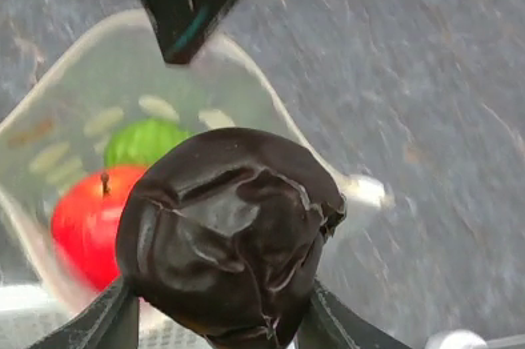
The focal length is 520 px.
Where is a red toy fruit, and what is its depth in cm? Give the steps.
Location: (85, 217)
Edge pixels: (78, 271), (104, 171)
Size in pixels = √((104 − 78)² + (271 − 171)²) = 103 px
True size ≈ 5.5 cm
Depth = focal length × true size ÷ size in pixels = 520 × 5.5 ÷ 103 = 27.8 cm
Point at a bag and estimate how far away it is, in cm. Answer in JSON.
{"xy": [112, 80], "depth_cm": 29.3}
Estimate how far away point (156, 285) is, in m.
0.123
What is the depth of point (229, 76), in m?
0.278
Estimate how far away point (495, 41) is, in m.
0.641
